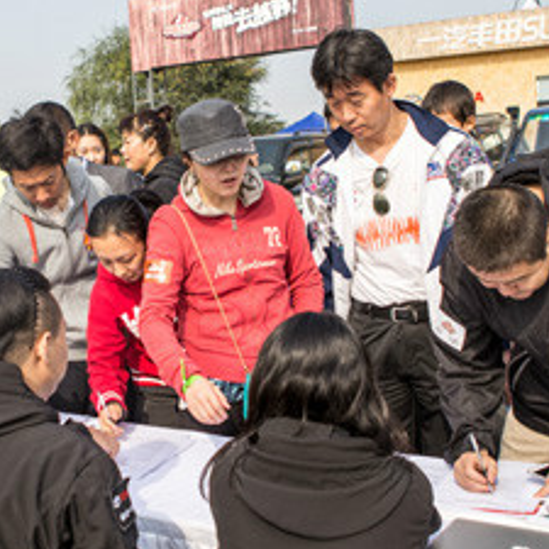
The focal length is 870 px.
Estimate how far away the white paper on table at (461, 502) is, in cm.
219.9
